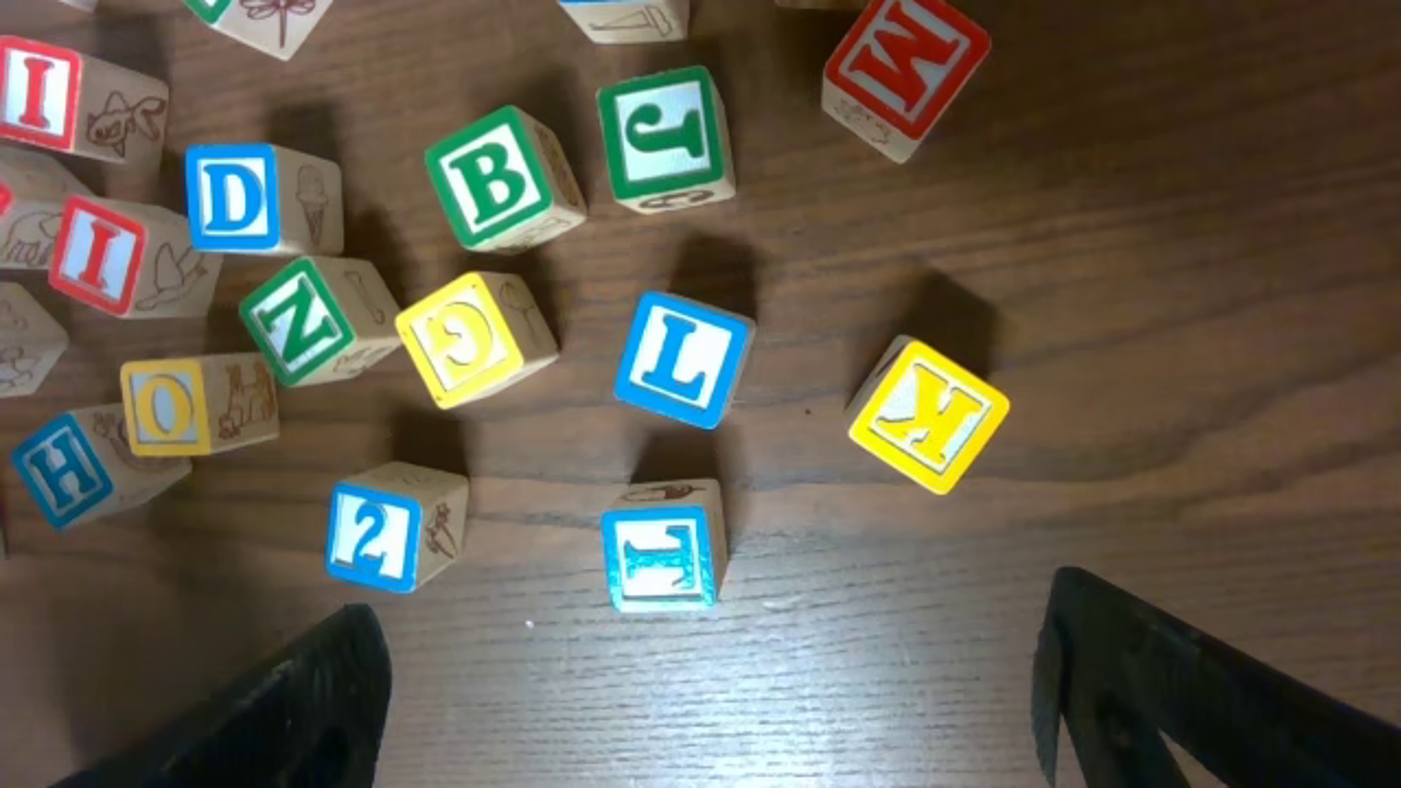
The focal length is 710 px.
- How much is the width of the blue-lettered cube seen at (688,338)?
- 3.2 centimetres.
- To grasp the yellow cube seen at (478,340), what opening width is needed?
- 3.8 centimetres.
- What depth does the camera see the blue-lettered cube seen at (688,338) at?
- 18.8 centimetres.
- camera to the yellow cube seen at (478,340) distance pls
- 19.8 centimetres.
